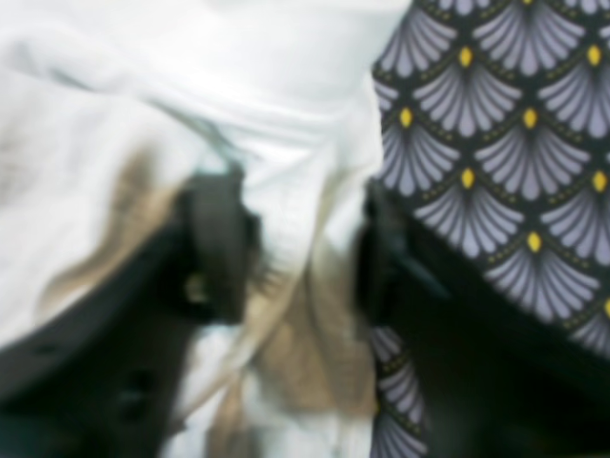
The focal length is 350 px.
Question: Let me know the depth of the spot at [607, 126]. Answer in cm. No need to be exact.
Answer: 11 cm

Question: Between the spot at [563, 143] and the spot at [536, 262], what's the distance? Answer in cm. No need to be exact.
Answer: 4 cm

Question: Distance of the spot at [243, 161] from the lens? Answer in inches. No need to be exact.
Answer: 4 in

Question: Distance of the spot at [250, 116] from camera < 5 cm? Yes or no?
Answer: no

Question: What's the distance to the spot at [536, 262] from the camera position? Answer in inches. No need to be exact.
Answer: 4 in

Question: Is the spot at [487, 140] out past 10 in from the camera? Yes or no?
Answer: no

